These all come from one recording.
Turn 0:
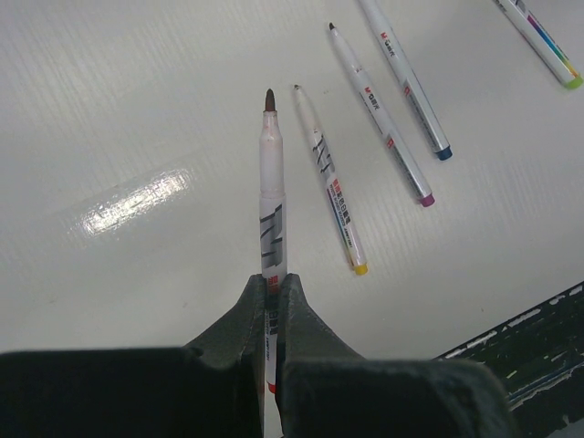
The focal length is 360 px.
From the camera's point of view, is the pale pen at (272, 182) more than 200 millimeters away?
No.

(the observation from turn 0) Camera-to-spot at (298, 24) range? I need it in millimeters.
213 millimeters.

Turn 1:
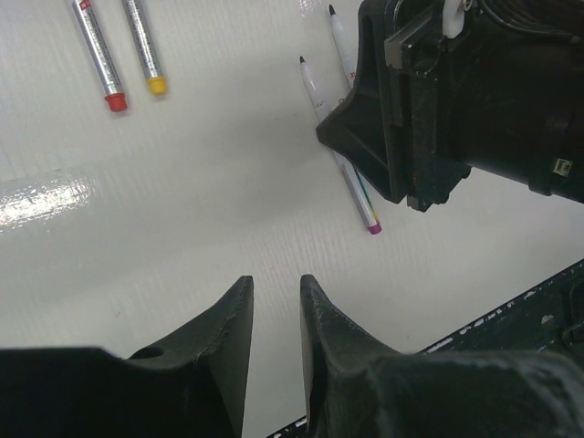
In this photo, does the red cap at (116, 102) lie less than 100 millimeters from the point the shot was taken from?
No.

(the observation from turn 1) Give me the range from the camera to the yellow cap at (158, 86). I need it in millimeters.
195 millimeters.

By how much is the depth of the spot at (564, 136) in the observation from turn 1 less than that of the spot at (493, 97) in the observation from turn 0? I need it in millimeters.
128 millimeters.

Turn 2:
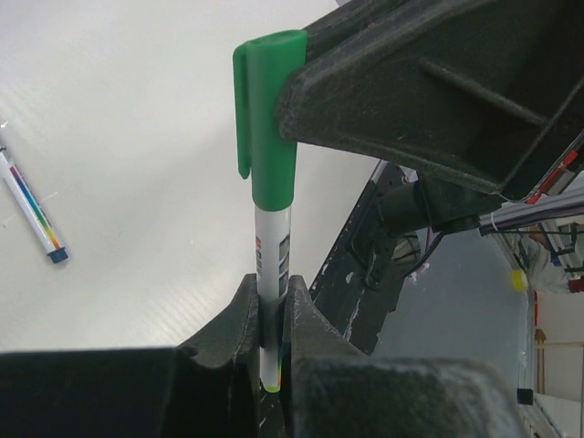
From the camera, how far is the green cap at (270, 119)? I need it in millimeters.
75 millimeters.

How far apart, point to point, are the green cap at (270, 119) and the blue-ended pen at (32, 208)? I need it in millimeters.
212 millimeters.

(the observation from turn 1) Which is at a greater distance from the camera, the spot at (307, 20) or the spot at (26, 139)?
The spot at (307, 20).

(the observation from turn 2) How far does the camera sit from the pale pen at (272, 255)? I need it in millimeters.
102 millimeters.

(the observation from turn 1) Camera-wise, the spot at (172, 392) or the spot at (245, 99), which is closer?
The spot at (172, 392).

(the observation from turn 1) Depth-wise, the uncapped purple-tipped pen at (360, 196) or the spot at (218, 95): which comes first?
The spot at (218, 95).

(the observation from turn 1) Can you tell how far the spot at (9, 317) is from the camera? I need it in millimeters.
187 millimeters.

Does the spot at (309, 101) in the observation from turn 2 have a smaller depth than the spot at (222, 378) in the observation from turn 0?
No.

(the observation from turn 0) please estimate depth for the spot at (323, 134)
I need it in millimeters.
227 millimeters.

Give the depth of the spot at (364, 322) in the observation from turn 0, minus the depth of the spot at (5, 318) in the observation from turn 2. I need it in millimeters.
54 millimeters.

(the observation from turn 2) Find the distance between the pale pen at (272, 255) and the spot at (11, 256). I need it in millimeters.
196 millimeters.

